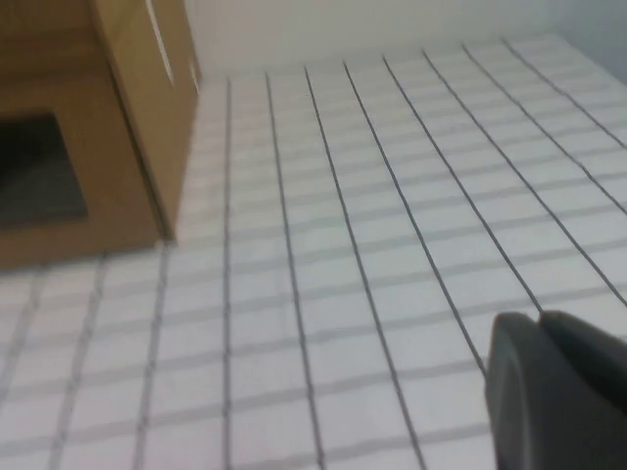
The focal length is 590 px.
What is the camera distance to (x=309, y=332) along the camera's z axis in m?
0.362

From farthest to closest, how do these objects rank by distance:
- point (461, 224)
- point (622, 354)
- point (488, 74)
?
point (488, 74) > point (461, 224) > point (622, 354)

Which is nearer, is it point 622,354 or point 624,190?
point 622,354

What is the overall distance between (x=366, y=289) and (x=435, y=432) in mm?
114

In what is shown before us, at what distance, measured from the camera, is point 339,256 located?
0.419m

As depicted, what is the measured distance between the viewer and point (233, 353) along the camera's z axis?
357 millimetres

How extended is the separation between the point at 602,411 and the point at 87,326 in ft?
1.222

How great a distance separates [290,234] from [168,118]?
0.158m

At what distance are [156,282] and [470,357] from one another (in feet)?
0.736

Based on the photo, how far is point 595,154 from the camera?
48.0 cm

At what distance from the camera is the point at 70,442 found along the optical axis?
0.325 meters

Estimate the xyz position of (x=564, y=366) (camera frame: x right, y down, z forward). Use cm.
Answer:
(3.9, 1.9, 9.0)

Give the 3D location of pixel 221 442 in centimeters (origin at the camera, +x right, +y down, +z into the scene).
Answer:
(-4.3, 10.4, 30.9)

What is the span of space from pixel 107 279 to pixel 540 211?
0.318m

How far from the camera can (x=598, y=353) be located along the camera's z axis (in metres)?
0.094

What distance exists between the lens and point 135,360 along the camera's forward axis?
1.202ft

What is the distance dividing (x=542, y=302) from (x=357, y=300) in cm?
11.0

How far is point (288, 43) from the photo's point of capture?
0.717 m

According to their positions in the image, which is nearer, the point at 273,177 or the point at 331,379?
the point at 331,379

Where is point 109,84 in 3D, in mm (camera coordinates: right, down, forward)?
(-124, -100, 377)

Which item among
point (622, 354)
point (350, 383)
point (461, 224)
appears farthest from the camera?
point (461, 224)

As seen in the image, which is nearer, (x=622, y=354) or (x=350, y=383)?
(x=622, y=354)

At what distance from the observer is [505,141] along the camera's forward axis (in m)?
0.518
